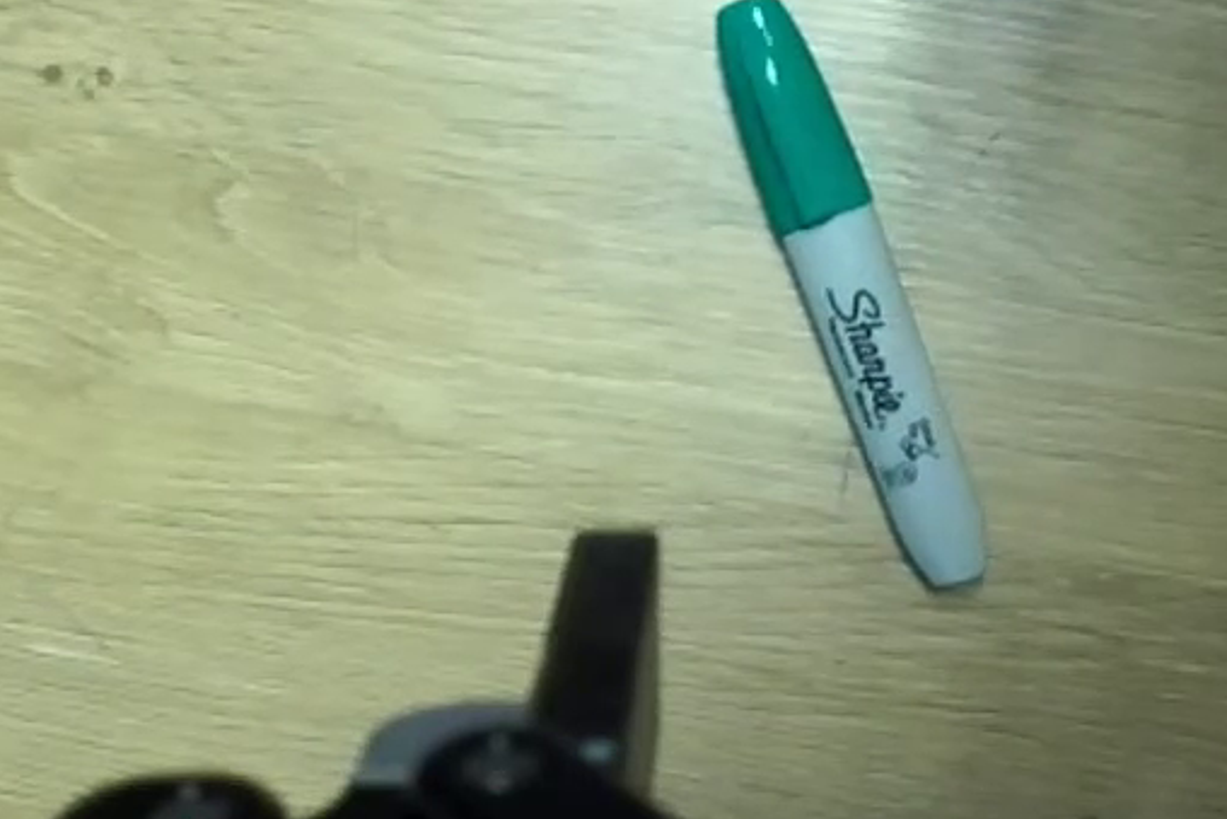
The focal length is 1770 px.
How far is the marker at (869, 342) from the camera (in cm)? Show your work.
Real size ≈ 13.9 cm
Opposite edges: (742, 1), (960, 585)
Size in the image = sqrt((960 - 742)^2 + (585 - 1)^2) = 623 px
Depth = focal length * real size / size in the image = 1770 * 13.9 / 623 = 39.5 cm
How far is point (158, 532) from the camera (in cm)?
42.6
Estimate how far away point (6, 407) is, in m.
0.423
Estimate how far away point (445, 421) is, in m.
0.418
